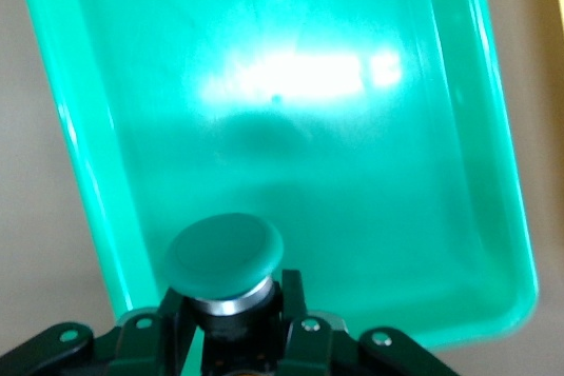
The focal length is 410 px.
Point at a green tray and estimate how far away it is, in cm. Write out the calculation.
Pixel: (273, 55)
Endpoints: (68, 146), (498, 69)
Span in pixels = √((498 - 68)² + (146 - 69)²) = 437 px
Physical span ≈ 24.9 cm
Depth = focal length · physical span / span in pixels = 410 · 24.9 / 437 = 23.4 cm
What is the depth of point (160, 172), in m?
0.263
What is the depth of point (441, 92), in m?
0.251
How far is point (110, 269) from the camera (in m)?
0.245
